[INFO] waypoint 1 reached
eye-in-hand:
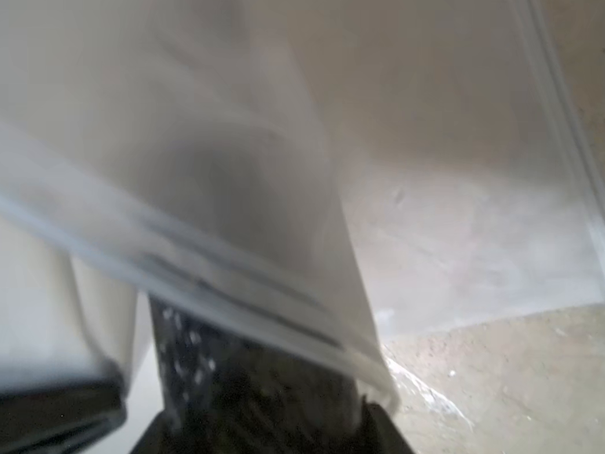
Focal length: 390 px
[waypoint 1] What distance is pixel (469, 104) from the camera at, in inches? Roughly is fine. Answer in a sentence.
It's 7 inches away.
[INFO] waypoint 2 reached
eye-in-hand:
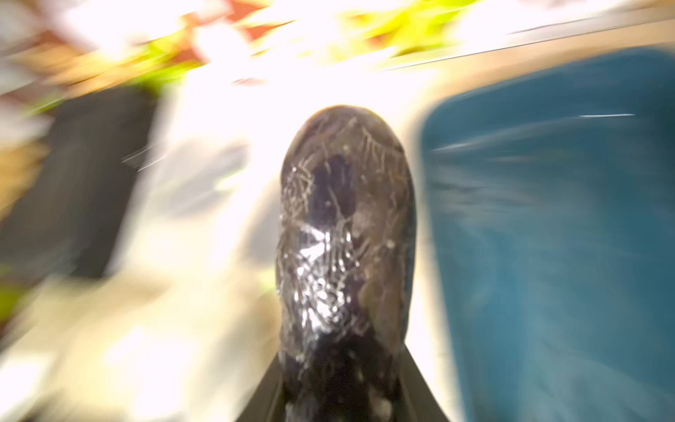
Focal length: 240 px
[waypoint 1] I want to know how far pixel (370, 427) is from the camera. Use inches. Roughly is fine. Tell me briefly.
Around 4 inches.
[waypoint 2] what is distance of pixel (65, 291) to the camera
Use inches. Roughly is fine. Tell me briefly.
18 inches.
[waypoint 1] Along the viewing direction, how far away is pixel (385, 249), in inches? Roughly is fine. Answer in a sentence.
I'd say 8 inches.
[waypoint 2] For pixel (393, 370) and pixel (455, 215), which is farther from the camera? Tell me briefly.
Looks like pixel (455, 215).
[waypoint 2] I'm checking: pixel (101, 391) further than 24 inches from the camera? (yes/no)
No
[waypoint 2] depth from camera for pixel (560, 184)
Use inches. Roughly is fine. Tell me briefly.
About 10 inches.
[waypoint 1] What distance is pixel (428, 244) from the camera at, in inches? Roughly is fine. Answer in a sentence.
It's about 8 inches away.
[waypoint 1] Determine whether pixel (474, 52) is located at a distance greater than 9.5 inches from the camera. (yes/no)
No
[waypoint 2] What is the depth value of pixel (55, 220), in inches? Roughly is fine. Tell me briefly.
Maybe 16 inches.
